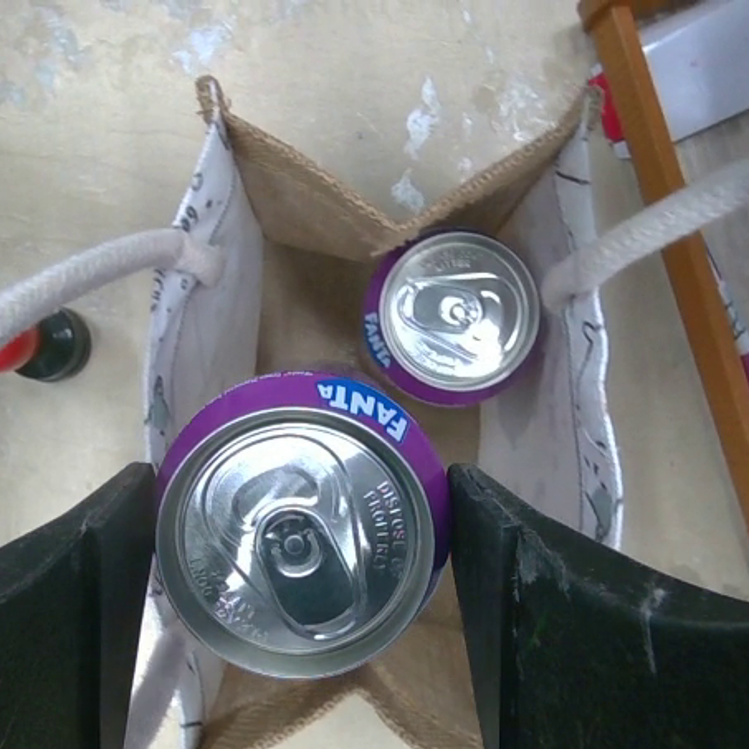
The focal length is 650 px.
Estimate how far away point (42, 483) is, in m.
0.351
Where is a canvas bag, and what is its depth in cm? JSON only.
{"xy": [564, 438], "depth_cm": 21.2}
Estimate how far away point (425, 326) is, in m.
0.222
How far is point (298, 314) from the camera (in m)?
0.338
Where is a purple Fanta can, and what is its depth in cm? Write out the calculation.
Pixel: (306, 521)
Endpoints: (303, 372), (303, 677)
Apparent span = 677 - 372 = 305 px
Actual span ≈ 6.0 cm
Depth = focal length * actual span / apparent span = 650 * 6.0 / 305 = 12.8 cm
